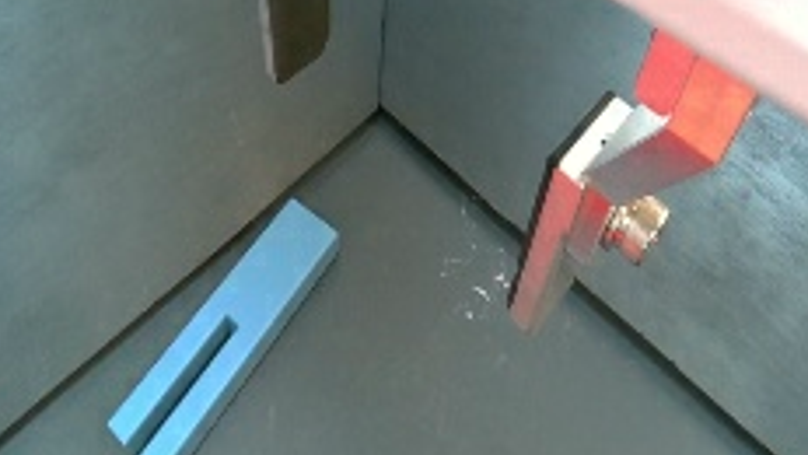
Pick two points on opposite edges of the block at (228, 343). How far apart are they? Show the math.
True size ≈ 4.2 cm
Endpoints: (192, 316), (253, 362)
Size in pixels = sqrt((253 - 192)^2 + (362 - 316)^2) = 76 px
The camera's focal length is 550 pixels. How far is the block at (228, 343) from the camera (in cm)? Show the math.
Depth = focal length * true size / size in pixels = 550 * 4.2 / 76 = 30.4 cm
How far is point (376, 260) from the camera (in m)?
0.357
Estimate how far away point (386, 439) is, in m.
0.300
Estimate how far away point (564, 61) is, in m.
0.343
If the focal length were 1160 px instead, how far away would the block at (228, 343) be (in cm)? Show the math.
Depth = focal length * true size / size in pixels = 1160 * 4.2 / 76 = 64.1 cm
